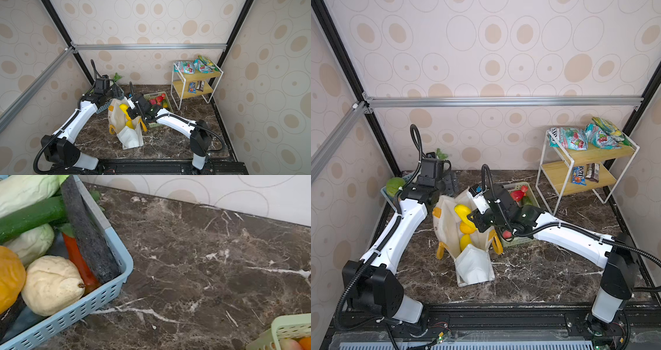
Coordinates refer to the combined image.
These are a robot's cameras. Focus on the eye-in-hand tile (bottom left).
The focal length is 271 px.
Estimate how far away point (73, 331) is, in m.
0.37
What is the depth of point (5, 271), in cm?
29.0
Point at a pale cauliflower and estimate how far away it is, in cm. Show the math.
Location: (51, 284)
Endpoints: (24, 298), (77, 268)
Size in the image = √((77 − 24)² + (298 − 268)²) = 61 px
Physical size ≈ 7.2 cm
Distance = focal length × physical size ÷ size in the image = 271 × 7.2 ÷ 61 = 32.0 cm
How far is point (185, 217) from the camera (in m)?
0.47
